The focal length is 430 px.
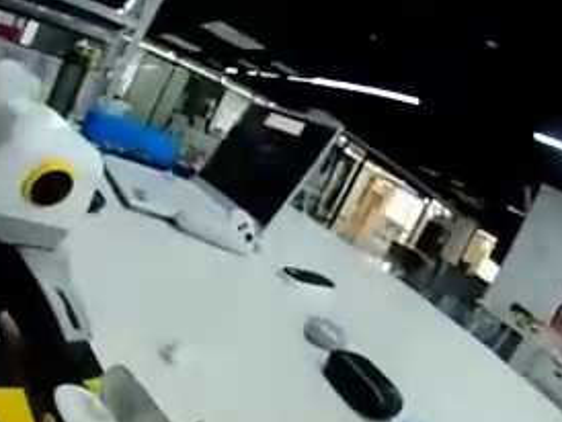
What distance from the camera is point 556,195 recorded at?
4.506 meters

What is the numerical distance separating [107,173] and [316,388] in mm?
583

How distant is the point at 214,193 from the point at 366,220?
16.858 feet

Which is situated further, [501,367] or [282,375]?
[501,367]

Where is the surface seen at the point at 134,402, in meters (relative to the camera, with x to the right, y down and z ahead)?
(-0.058, 0.077, 0.155)

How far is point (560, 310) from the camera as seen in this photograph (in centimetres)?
314.2

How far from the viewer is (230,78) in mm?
6143

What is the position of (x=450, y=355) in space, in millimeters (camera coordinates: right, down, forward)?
(326, 259, 741)

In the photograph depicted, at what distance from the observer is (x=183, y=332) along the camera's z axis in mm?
339

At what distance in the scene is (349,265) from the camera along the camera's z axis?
1112mm

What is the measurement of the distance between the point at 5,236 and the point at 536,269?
5.162m

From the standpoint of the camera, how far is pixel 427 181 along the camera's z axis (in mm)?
5820

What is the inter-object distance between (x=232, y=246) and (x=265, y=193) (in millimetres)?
171

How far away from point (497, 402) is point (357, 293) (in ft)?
1.125

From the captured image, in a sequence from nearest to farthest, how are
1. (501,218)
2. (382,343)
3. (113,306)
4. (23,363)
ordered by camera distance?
(23,363) → (113,306) → (382,343) → (501,218)

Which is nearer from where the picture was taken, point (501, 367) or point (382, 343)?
point (382, 343)

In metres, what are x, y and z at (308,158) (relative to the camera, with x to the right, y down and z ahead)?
(0.050, -0.093, 0.764)

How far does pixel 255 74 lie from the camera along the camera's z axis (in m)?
6.010

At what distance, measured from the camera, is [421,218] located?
5.856 metres

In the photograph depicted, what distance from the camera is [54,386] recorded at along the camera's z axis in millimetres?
166

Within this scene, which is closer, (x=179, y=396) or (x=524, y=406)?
(x=179, y=396)

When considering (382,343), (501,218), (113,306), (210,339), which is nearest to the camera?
(113,306)

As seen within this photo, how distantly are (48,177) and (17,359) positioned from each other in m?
0.087
